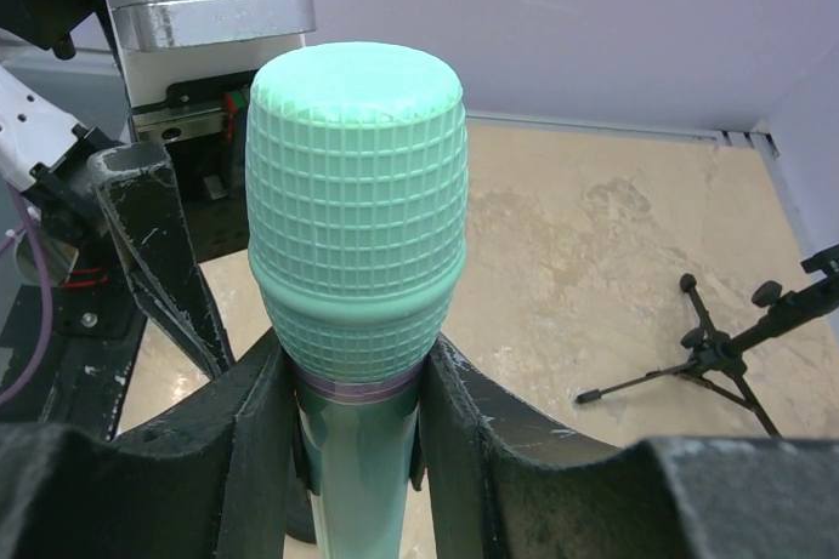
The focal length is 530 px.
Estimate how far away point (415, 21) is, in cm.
62.1
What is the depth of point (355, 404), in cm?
11.9
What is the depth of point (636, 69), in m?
0.654
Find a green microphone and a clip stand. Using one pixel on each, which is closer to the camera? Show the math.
Green microphone: at (356, 113), depth ~ 7.9 cm
Clip stand: at (716, 349), depth ~ 45.1 cm
Comparison: 7.9 < 45.1
Closer to the camera: green microphone
